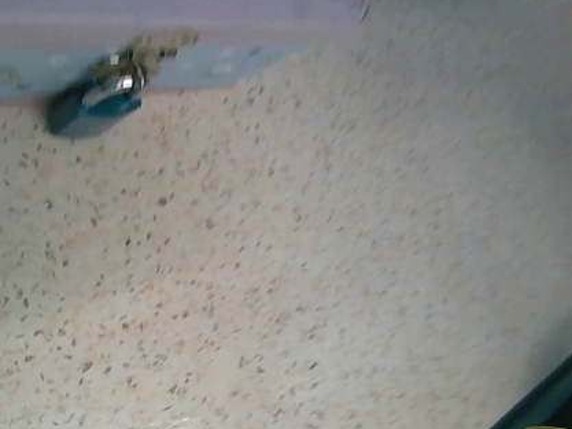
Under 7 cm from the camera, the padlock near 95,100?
no
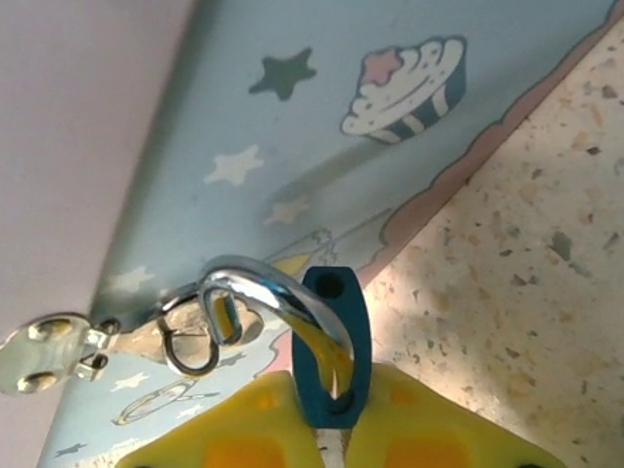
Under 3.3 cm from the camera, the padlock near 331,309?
no
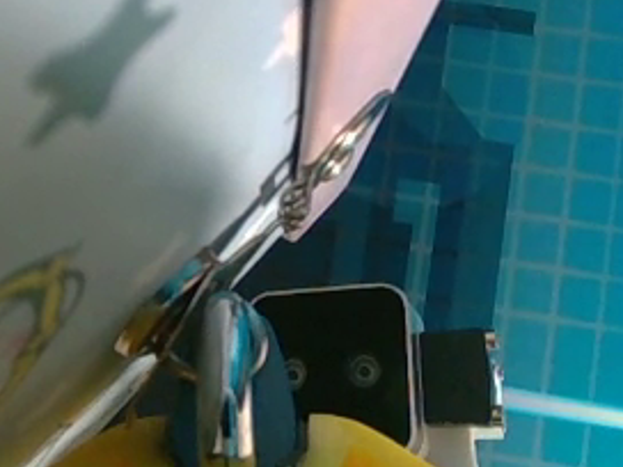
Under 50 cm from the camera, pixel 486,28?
no
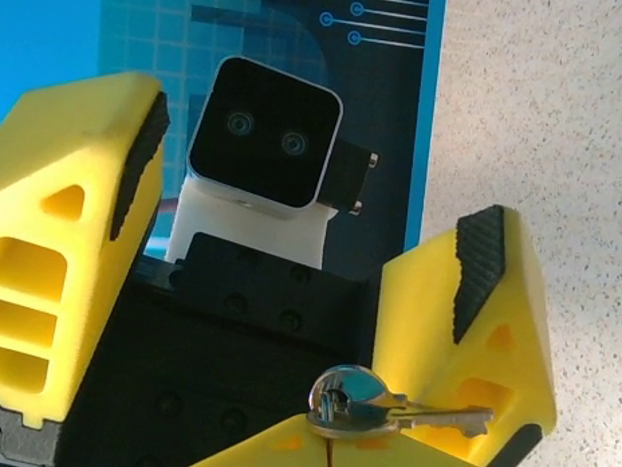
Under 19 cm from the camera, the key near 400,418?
yes
